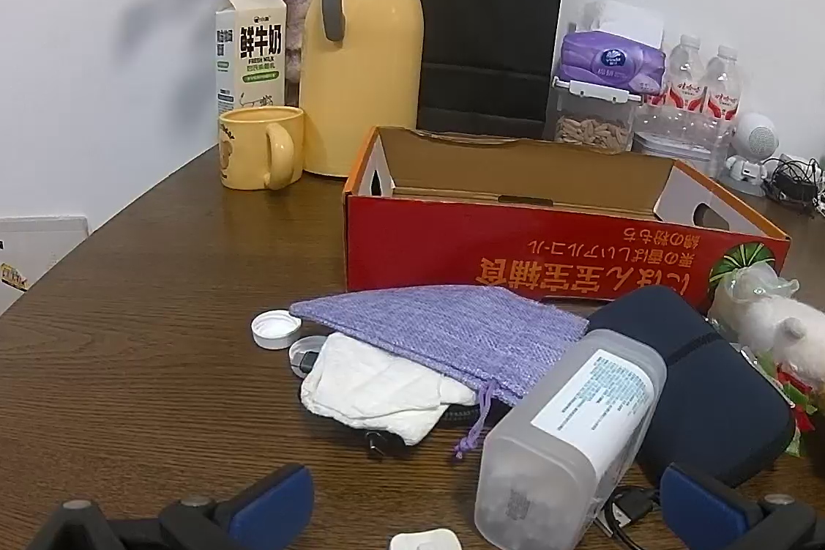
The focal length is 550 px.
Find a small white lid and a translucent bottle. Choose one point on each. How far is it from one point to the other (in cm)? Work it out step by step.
Small white lid: at (274, 330), depth ≈ 30.0 cm
Translucent bottle: at (558, 452), depth ≈ 16.9 cm
Difference in the image plane ≈ 15.1 cm
Depth difference = 30.0 - 16.9 = 13.1 cm
Total distance = √(difference in the image plane² + depth difference²) = √(15.1² + 13.1²) = 20.0 cm
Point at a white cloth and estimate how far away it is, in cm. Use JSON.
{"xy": [364, 387], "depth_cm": 23.0}
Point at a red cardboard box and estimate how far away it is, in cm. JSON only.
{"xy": [534, 218], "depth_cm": 33.7}
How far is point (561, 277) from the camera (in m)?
0.36
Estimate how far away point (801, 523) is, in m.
0.08
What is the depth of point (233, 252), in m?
0.40
